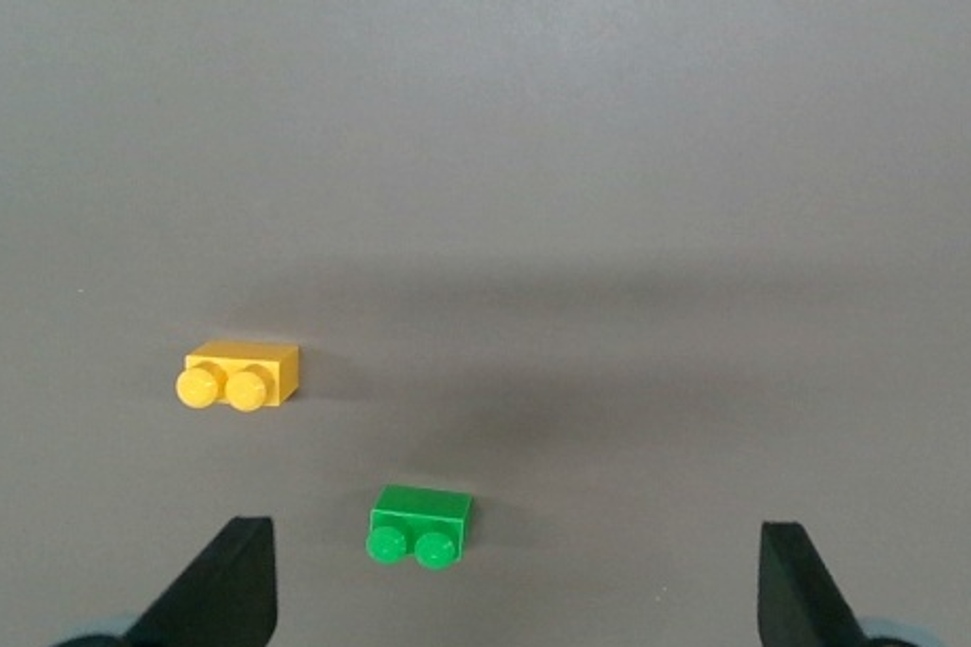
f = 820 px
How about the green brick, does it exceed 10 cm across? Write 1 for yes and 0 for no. 0
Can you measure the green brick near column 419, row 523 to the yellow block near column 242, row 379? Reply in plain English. The distance from the green brick to the yellow block is 15.0 cm.
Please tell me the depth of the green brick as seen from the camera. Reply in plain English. The distance between the lens and the green brick is 54.3 cm.
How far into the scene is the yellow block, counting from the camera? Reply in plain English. Looking through the camera, the yellow block is about 52.3 cm away.
